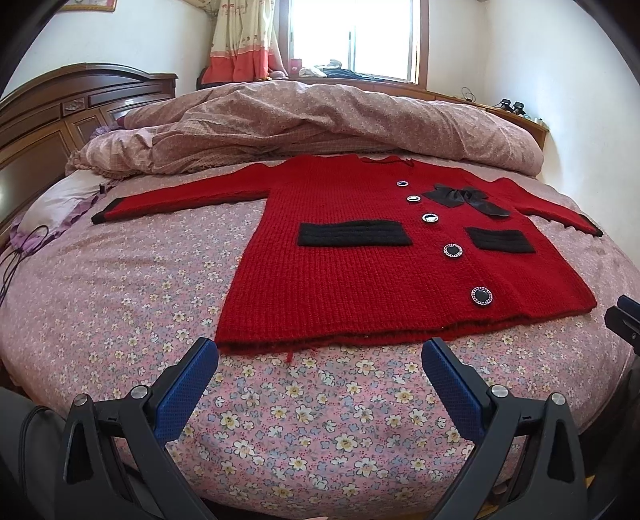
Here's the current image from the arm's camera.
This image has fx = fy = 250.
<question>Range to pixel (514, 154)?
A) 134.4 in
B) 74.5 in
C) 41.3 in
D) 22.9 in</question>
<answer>D</answer>
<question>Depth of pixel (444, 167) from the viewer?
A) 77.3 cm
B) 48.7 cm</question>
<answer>B</answer>
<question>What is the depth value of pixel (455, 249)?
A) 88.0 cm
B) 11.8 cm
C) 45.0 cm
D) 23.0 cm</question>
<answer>D</answer>
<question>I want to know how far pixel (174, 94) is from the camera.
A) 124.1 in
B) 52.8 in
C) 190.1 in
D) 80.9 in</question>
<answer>B</answer>
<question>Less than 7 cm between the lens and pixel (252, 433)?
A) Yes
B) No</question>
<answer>B</answer>
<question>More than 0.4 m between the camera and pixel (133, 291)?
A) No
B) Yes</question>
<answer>A</answer>
